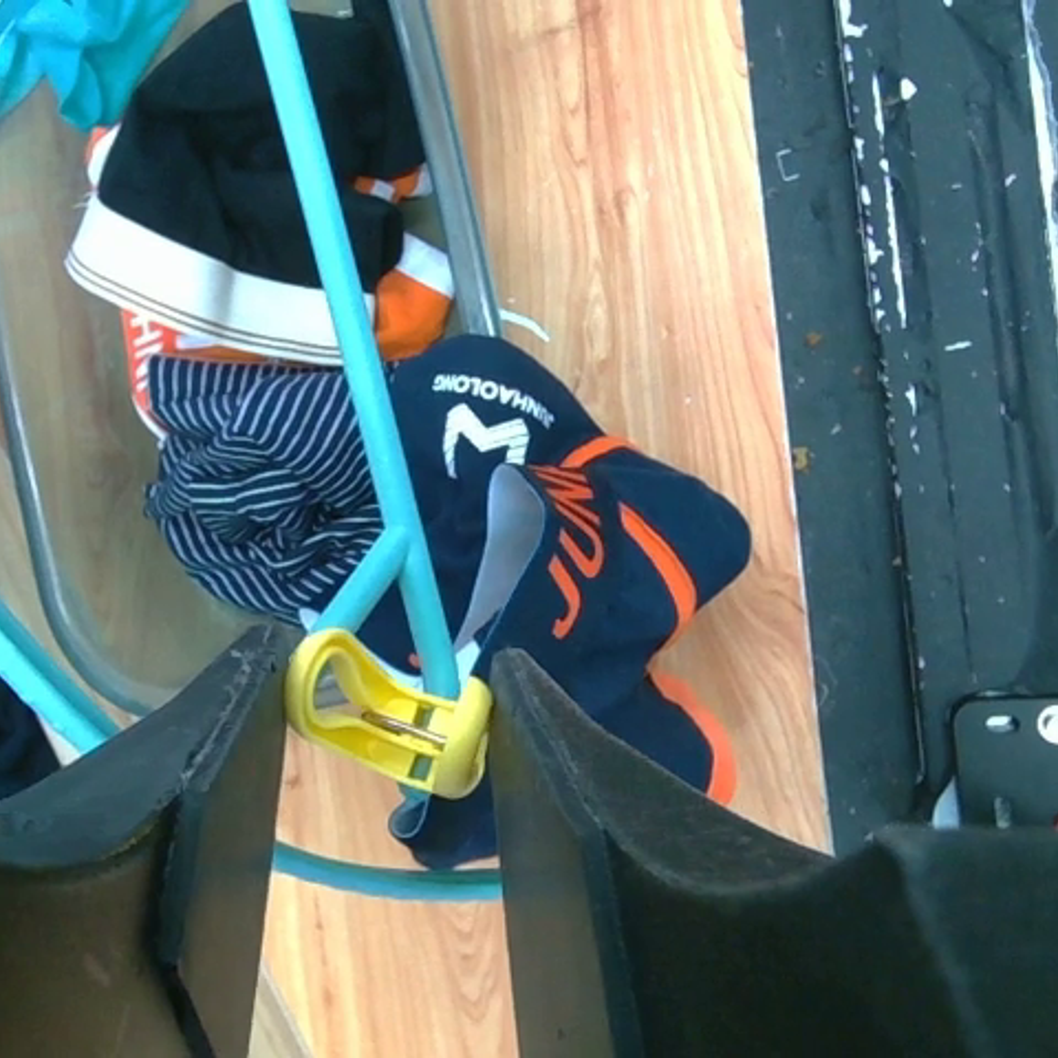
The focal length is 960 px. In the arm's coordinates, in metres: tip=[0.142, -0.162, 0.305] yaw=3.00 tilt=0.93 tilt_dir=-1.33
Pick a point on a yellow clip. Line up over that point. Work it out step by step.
Yellow clip: pixel (380, 710)
Where the gripper would land: (391, 657)
Offset right in the picture: about 0.001 m
Offset up in the picture: about -0.008 m
Picture right, in the arm's axes = (cos(yaw), sin(yaw)) = (cos(3.00), sin(3.00)) = (-0.990, 0.141)
Picture up, in the arm's axes = (-sin(yaw), cos(yaw)) = (-0.141, -0.990)
Move = offset right * picture right + offset up * picture up = 0.001 * (-0.990, 0.141) + (-0.008) * (-0.141, -0.990) = (0.000, 0.008) m
New position = tip + move = (0.142, -0.162) + (0.000, 0.008) = (0.142, -0.154) m
Distance to move = sqrt(0.000^2 + 0.008^2) = 0.008 m
Already lined up (within 0.02 m)? 0.008 < 0.02, so yes
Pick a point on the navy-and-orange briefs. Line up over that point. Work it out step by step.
Navy-and-orange briefs: pixel (594, 532)
Where the gripper would land: (391, 657)
Offset right in the picture: about 0.007 m
Offset up in the picture: about 0.018 m
Picture right, in the arm's axes = (cos(yaw), sin(yaw)) = (cos(3.00), sin(3.00)) = (-0.990, 0.141)
Picture up, in the arm's axes = (-sin(yaw), cos(yaw)) = (-0.141, -0.990)
Move = offset right * picture right + offset up * picture up = 0.007 * (-0.990, 0.141) + 0.018 * (-0.141, -0.990) = (-0.009, -0.017) m
New position = tip + move = (0.142, -0.162) + (-0.009, -0.017) = (0.133, -0.179) m
Distance to move = sqrt((-0.009)^2 + (-0.017)^2) = 0.019 m
Already lined up (within 0.02 m)? 0.019 < 0.02, so yes
